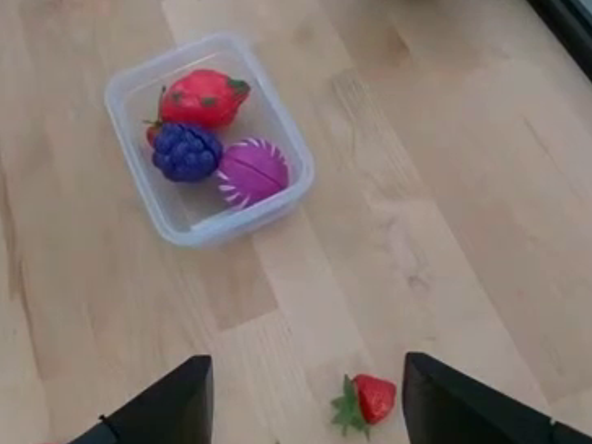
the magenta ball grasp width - 0.05 m
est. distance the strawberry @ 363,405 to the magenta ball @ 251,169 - 0.18 m
